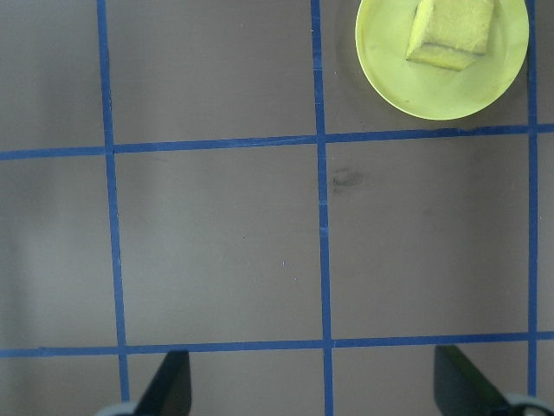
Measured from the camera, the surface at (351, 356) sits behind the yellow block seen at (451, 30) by 89 mm.
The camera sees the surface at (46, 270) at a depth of 472 mm.
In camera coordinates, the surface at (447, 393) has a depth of 133 mm.
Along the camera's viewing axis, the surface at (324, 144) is 451 mm out.
